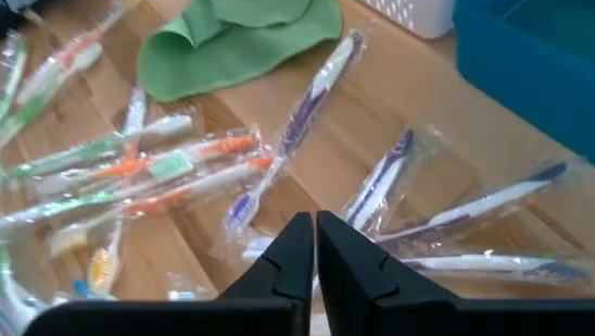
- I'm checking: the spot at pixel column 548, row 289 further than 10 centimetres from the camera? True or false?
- True
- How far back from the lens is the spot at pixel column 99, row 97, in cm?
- 32.0 centimetres
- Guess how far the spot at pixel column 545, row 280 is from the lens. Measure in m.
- 0.191 metres
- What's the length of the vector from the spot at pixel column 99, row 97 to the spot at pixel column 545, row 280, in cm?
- 36.4 centimetres
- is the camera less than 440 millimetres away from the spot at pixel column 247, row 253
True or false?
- True
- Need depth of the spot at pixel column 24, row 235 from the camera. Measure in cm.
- 27.1 centimetres
